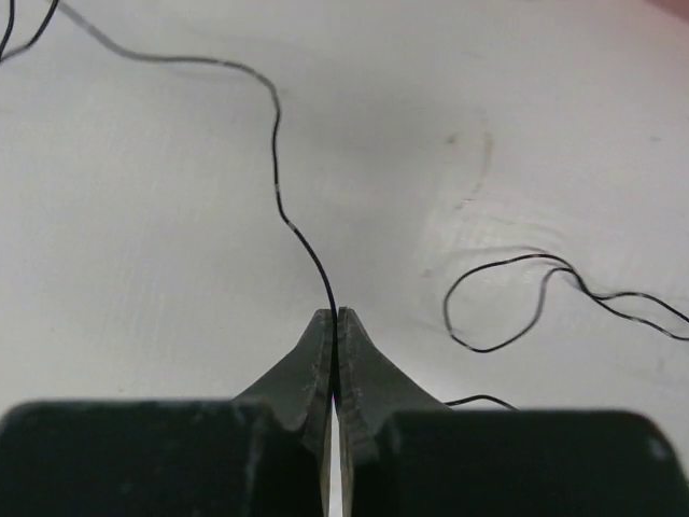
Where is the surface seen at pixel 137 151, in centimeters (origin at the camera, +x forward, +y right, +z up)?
(21.7, -9.9, 5.1)

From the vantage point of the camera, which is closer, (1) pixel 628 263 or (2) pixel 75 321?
(1) pixel 628 263

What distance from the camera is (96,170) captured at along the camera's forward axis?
22.0cm

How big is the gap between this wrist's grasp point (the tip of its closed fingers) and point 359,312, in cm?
7.4

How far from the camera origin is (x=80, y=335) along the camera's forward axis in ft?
0.767

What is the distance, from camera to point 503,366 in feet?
0.724

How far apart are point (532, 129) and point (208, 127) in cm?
14.6

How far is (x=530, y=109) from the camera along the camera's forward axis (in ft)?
0.664

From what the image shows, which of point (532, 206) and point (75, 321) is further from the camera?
point (75, 321)

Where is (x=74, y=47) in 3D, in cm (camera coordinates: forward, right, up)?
(21.1, -12.6, 9.8)

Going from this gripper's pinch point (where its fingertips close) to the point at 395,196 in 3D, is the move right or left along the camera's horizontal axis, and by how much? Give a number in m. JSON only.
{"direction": "right", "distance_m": 0.028}

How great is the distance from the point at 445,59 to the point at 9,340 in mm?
258

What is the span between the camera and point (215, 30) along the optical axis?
0.676 ft

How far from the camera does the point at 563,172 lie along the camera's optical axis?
205 mm

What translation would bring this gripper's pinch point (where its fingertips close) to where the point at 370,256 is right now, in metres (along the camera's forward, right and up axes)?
(0.068, 0.017, 0.018)

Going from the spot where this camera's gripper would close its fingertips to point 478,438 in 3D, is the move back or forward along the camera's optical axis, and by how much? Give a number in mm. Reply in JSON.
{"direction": "back", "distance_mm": 119}

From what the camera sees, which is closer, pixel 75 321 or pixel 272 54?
pixel 272 54

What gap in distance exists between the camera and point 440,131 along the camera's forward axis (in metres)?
0.206

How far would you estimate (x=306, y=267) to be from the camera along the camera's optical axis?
220 mm

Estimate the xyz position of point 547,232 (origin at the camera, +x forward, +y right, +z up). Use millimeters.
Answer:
(210, 91, 12)

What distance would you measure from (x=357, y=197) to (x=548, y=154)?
0.283ft

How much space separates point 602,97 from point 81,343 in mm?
274

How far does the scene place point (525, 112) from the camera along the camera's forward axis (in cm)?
20.3

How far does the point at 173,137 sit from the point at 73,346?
4.74 inches
